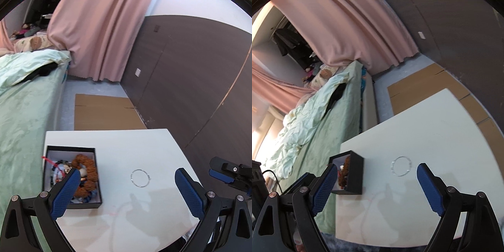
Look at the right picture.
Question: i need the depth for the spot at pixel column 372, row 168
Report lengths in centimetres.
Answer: 31.5 cm

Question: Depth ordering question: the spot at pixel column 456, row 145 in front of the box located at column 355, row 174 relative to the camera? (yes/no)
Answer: yes

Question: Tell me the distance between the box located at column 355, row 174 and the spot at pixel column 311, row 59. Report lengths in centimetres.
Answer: 249.4 cm

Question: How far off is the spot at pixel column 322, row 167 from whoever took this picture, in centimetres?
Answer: 46.1 cm

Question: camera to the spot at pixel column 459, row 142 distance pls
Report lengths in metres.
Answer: 0.210 m

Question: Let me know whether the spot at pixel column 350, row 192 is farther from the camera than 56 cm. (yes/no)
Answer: no

